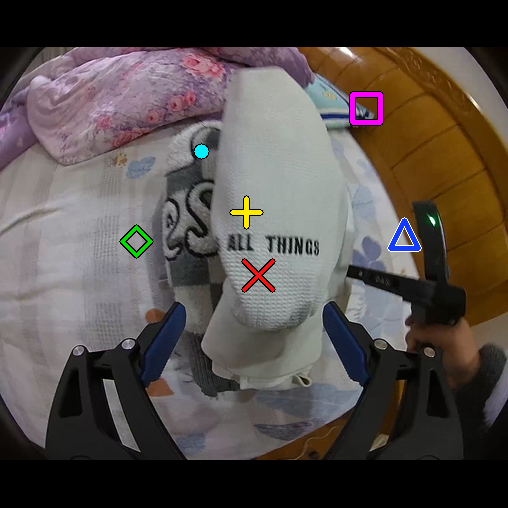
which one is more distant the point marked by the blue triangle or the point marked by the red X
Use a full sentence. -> Between the point marked by the blue triangle and the point marked by the red X, the one lying at greater depth is the point marked by the blue triangle.
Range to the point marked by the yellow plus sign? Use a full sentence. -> The estimated depth of the point marked by the yellow plus sign from the camera is 12.5 cm.
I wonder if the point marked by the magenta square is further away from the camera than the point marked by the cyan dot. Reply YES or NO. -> YES
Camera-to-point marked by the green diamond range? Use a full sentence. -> Seen from the camera, the point marked by the green diamond lies at a depth of 30.7 cm.
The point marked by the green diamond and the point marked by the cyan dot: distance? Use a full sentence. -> Taking depth into account, the point marked by the green diamond and the point marked by the cyan dot are 21.4 cm apart.
